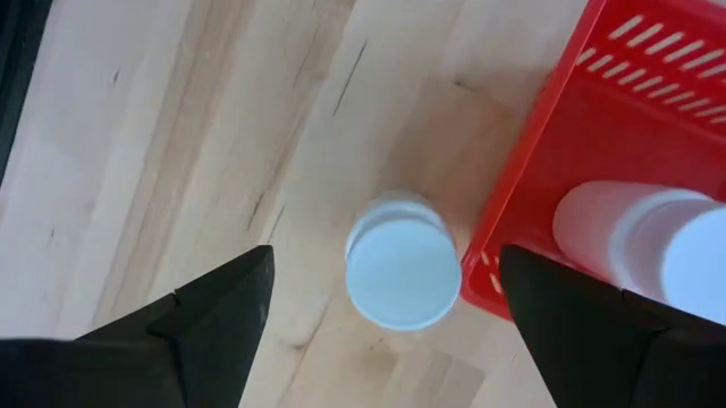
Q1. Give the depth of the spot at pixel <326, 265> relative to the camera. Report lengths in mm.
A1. 188 mm

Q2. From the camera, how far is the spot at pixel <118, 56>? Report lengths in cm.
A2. 18.4 cm

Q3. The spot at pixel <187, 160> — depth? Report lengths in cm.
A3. 18.7 cm

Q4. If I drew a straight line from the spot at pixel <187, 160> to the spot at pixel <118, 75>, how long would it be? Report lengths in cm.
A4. 5.5 cm

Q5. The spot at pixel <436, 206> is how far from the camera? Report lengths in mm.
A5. 179 mm

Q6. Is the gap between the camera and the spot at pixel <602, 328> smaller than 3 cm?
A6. No

